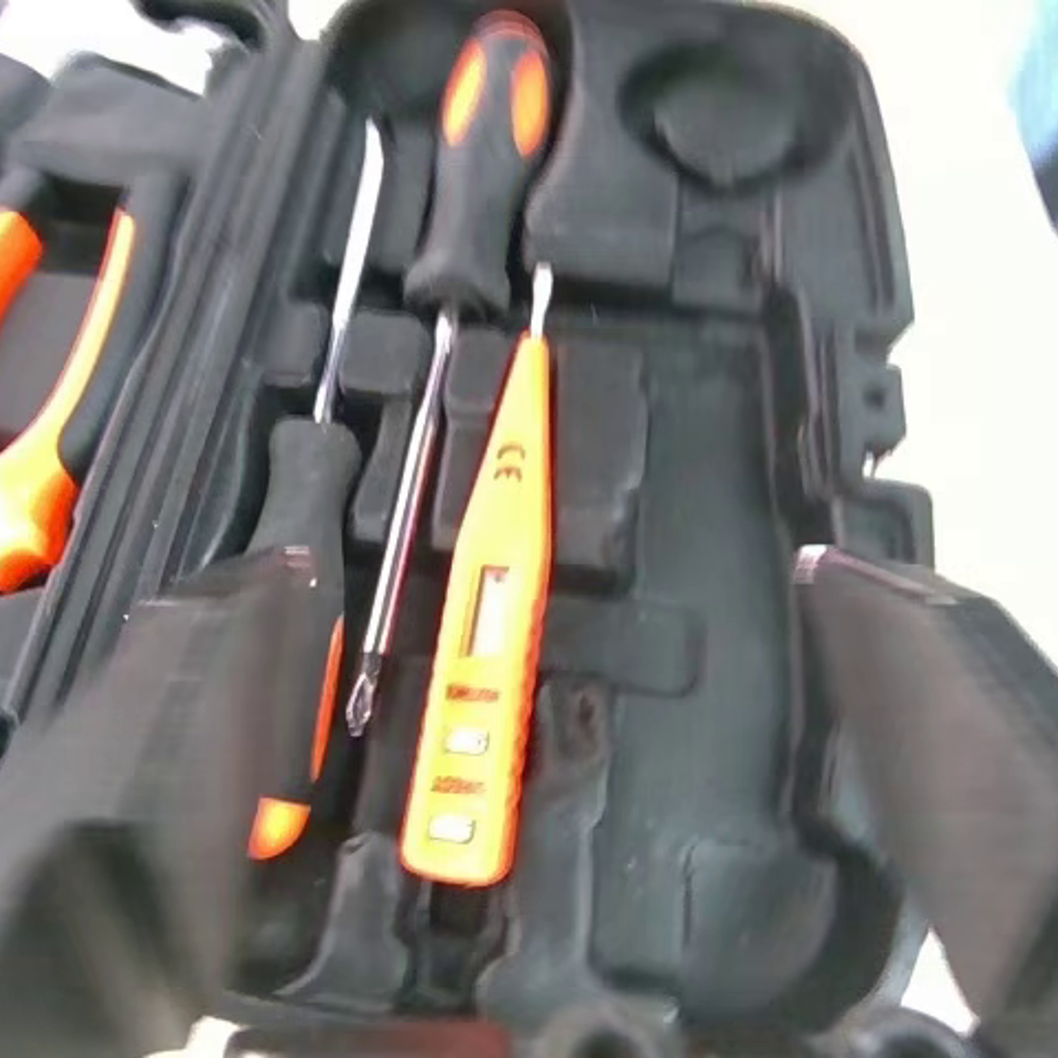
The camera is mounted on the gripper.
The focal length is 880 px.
How far is the tester screwdriver at 494,122 to the black-and-orange-handled screwdriver at 466,792 (m)? -> 0.155 m
i need the depth for the black-and-orange-handled screwdriver at 466,792
In m, please. -> 0.143 m
What does the black-and-orange-handled screwdriver at 466,792 measure across (m)? -> 0.017 m
